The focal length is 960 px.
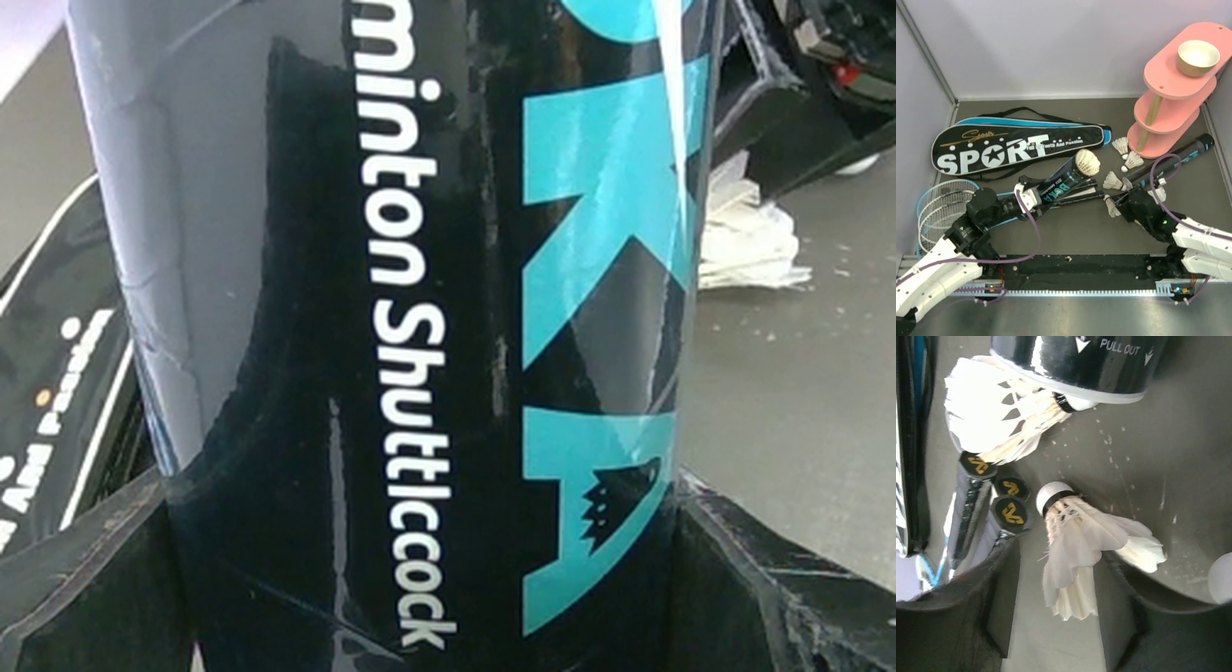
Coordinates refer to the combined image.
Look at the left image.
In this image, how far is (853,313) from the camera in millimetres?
385

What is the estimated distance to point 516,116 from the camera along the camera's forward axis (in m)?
0.075

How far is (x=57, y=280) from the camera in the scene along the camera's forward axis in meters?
0.501

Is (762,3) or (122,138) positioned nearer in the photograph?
(122,138)

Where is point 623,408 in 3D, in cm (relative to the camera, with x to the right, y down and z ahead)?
(1.7, 0.7, 9.3)

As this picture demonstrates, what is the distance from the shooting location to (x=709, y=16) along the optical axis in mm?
83

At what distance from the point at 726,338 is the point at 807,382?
0.037m

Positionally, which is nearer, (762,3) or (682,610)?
(682,610)

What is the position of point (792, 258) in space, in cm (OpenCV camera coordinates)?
(14.0, -3.2, 39.3)

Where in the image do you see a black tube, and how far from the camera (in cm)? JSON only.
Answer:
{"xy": [360, 263], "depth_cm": 7.9}

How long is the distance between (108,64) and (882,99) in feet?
1.021

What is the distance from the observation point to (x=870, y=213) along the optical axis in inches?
16.05

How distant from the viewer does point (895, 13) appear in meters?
0.317

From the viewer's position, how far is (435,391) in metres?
0.085

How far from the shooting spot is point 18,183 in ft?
2.038

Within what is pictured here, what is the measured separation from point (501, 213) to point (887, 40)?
0.928 ft

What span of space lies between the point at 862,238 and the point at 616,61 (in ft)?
1.194

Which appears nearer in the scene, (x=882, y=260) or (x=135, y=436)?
(x=882, y=260)
